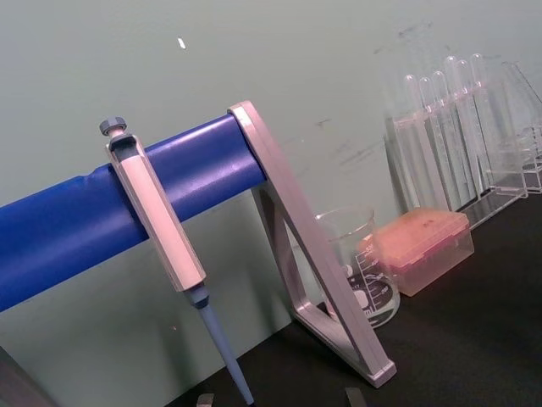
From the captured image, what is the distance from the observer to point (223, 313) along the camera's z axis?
16.65 inches

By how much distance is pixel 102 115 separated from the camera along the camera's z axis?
1.170 feet
